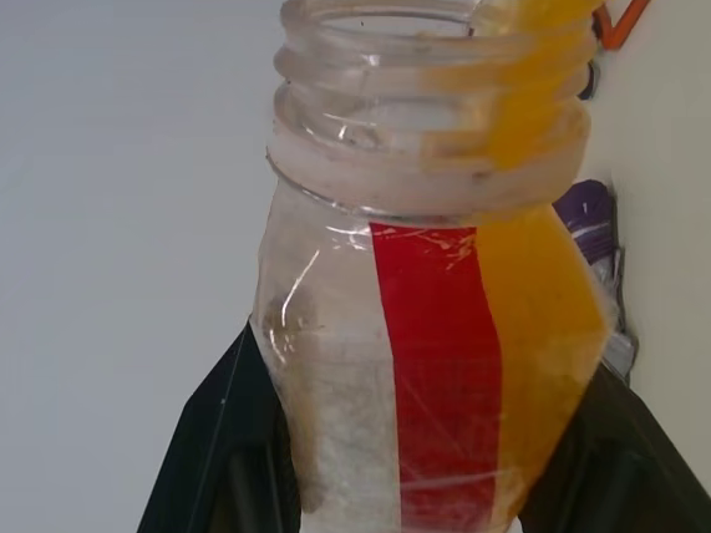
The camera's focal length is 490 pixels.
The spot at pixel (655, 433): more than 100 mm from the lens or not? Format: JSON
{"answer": false}
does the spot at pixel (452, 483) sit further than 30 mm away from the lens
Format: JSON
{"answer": true}
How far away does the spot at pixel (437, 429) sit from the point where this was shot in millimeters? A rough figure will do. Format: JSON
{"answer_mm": 61}
